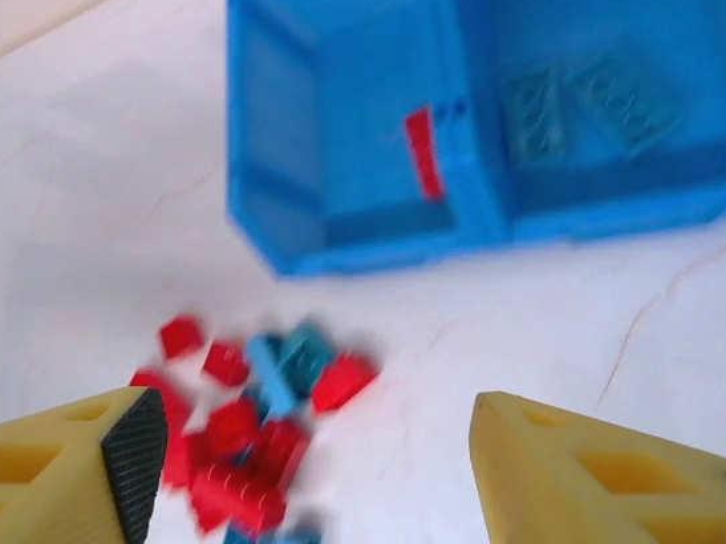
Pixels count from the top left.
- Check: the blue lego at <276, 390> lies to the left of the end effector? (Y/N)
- Y.
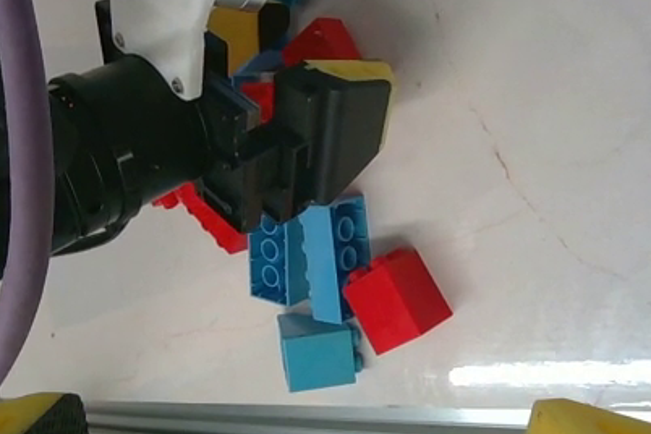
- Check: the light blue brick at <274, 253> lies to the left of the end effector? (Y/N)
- Y.
